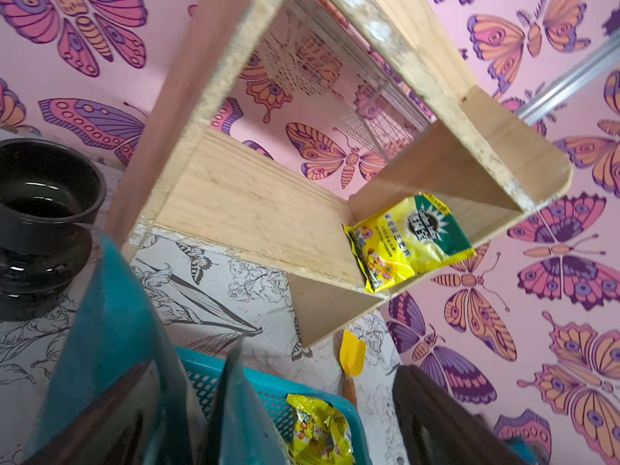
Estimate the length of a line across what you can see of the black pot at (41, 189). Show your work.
Real size ≈ 18.8 cm
Opposite edges: (19, 319), (43, 140)
Size in the image = √((43 - 19)² + (319 - 140)²) = 181 px
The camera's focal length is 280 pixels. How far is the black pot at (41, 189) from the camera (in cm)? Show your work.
Distance from the camera = focal length × real size / size in the image = 280 × 18.8 / 181 = 29.1 cm
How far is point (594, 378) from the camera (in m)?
0.530
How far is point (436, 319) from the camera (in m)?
0.759
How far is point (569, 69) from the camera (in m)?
0.637
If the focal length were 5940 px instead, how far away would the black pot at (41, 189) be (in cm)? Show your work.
Distance from the camera = focal length × real size / size in the image = 5940 × 18.8 / 181 = 617.0 cm
